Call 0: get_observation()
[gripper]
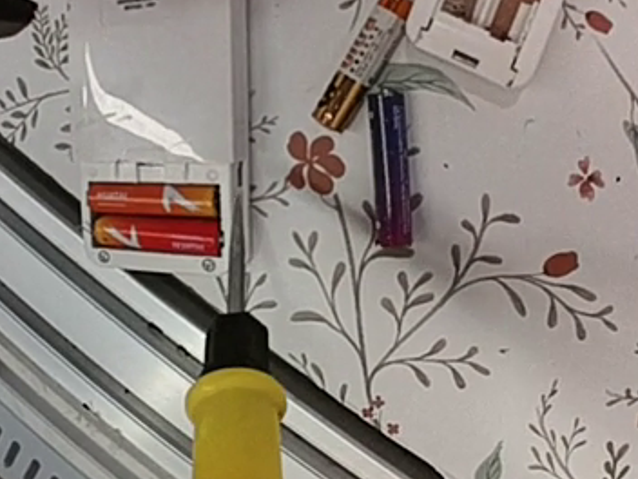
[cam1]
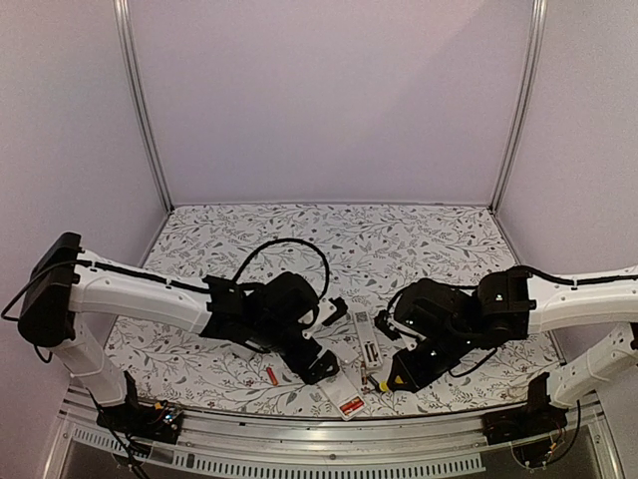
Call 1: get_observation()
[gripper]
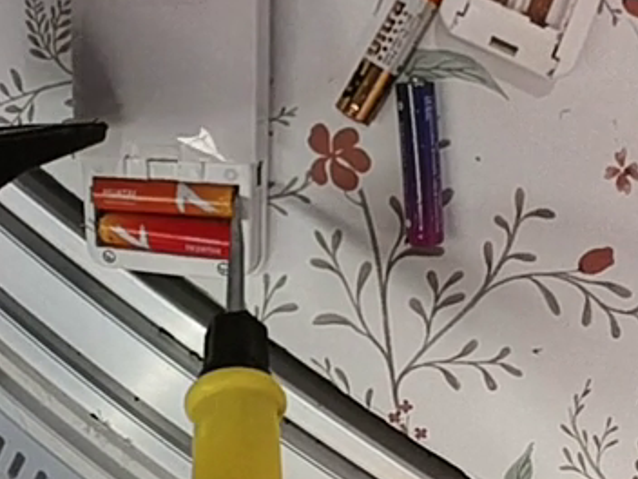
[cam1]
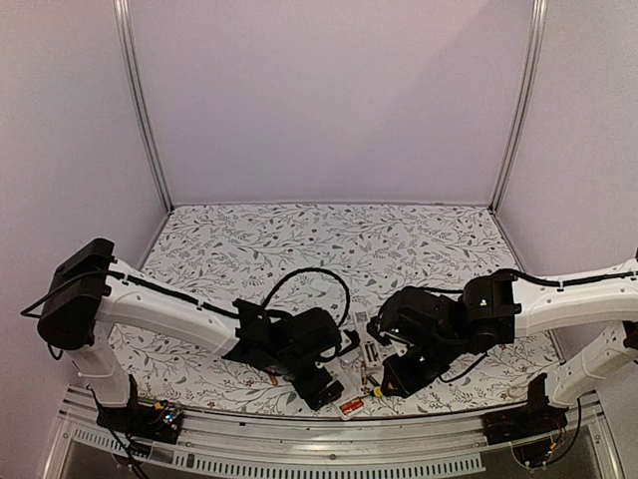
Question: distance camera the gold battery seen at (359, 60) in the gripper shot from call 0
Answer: 164 mm

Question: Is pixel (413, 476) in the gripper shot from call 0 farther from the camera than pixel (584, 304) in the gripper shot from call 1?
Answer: yes

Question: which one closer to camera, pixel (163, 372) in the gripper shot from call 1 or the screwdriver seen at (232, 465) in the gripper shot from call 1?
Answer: the screwdriver seen at (232, 465) in the gripper shot from call 1

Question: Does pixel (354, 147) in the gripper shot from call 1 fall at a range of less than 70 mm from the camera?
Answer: no

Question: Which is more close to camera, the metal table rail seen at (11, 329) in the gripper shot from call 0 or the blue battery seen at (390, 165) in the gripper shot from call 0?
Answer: the blue battery

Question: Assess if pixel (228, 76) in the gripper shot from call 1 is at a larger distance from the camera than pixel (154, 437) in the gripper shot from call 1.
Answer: no

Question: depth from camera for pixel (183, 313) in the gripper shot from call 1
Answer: 191 mm

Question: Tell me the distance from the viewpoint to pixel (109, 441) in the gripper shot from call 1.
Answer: 207 mm

